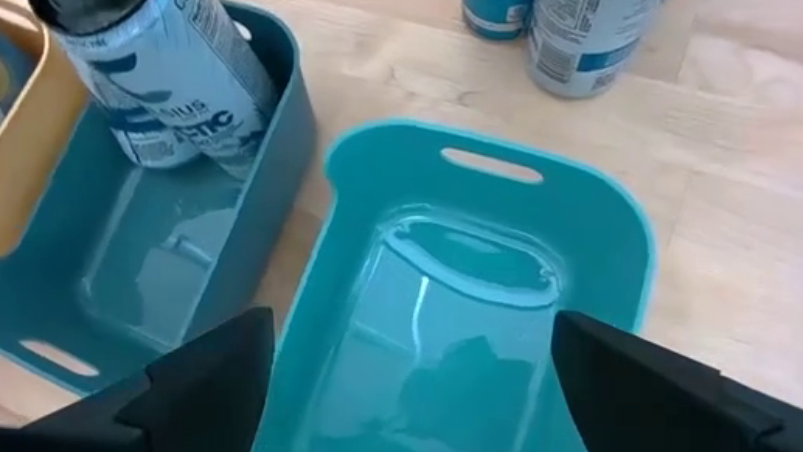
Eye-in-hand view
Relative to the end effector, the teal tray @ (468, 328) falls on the right.
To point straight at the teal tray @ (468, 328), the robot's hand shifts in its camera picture down.
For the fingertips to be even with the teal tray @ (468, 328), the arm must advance 14.3 centimetres.
